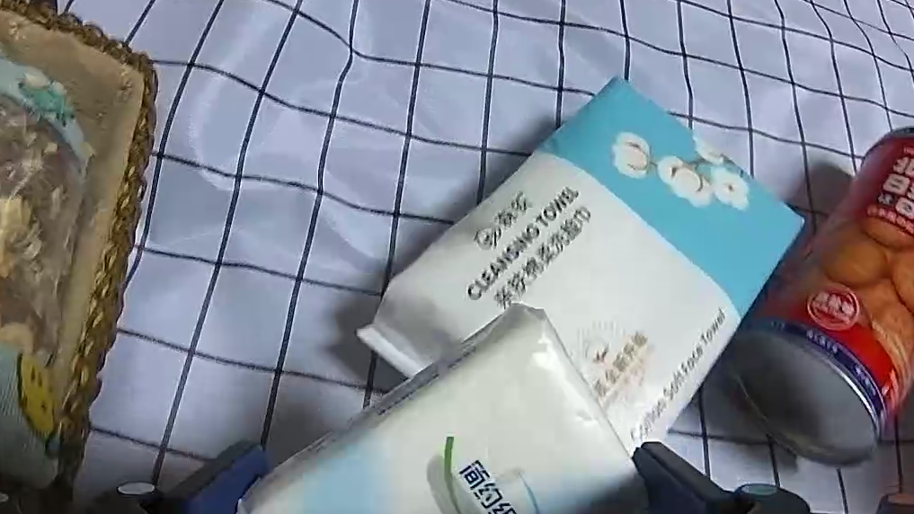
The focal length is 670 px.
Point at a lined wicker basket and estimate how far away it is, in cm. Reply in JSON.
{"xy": [128, 215], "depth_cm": 17.4}
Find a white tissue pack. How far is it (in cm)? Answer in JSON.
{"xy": [474, 421], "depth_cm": 11.9}
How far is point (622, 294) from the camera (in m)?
0.217
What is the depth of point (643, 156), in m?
0.242
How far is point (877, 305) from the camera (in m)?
0.212
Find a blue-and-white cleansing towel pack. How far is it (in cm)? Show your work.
Pixel: (618, 242)
Endpoints: (481, 203), (709, 368)
Apparent size = √((709 - 481)² + (368 - 203)²) = 281 px
True size ≈ 9.6 cm
Distance from the camera = focal length × true size / apparent size = 670 × 9.6 / 281 = 22.9 cm
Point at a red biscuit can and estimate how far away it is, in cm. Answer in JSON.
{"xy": [888, 287], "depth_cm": 21.5}
